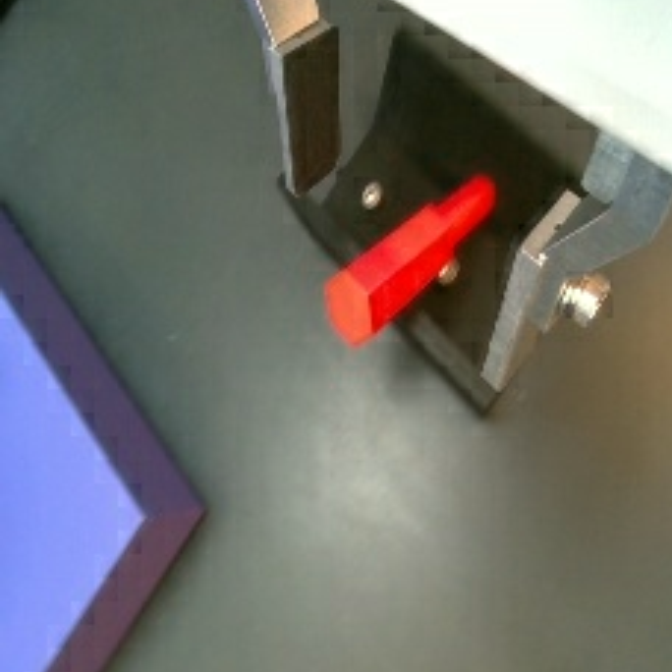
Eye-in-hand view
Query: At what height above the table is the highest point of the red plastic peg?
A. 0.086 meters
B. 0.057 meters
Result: A. 0.086 meters
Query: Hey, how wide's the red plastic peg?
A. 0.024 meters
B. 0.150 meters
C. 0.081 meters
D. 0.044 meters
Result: A. 0.024 meters
